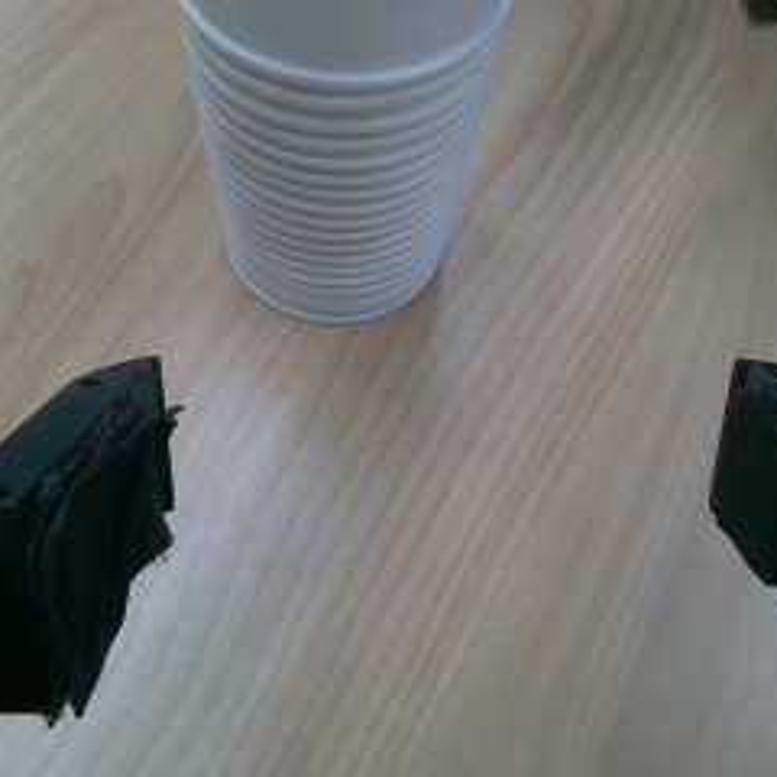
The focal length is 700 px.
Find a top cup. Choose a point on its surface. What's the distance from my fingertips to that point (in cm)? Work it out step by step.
Where the fingertips would meet: at (435, 429), depth ≈ 11.2 cm
Top cup: at (344, 46), depth ≈ 12.8 cm
Ahead = object depth − fingertip depth = 12.8 − 11.2 = 1.6 cm
Right of the fingertips ≈ -1.5 cm
Down from the fingertips ≈ -6.9 cm
Distance = √(ahead² + right² + down²) = √(1.6² + (-1.5)² + (-6.9)²) = 7.2 cm
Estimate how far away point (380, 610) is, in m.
0.183
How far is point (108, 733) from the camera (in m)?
0.168
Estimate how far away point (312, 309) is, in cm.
21.2
